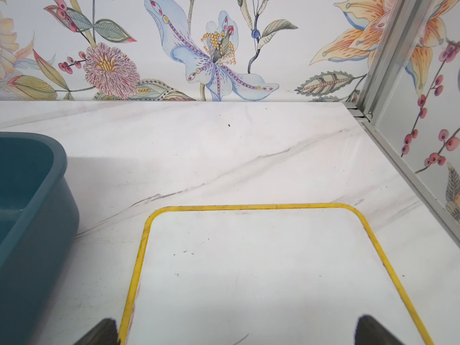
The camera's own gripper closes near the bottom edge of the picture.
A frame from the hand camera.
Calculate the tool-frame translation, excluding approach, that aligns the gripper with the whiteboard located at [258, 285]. right by 1.9 centimeters, down by 5.7 centimeters
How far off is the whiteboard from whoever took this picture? 19.6 centimeters
